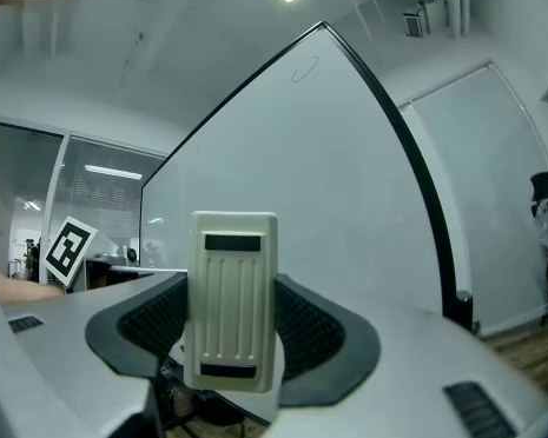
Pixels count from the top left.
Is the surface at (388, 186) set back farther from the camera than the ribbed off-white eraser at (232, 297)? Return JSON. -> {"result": true}
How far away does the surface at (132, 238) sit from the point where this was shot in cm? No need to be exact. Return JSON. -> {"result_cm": 138}
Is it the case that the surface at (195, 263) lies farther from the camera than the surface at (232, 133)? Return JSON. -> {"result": false}
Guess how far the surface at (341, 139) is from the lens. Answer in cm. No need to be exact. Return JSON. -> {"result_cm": 28}
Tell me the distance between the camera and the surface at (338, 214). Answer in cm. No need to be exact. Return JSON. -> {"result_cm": 29}
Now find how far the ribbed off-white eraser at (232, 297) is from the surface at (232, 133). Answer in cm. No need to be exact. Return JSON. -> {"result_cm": 45}
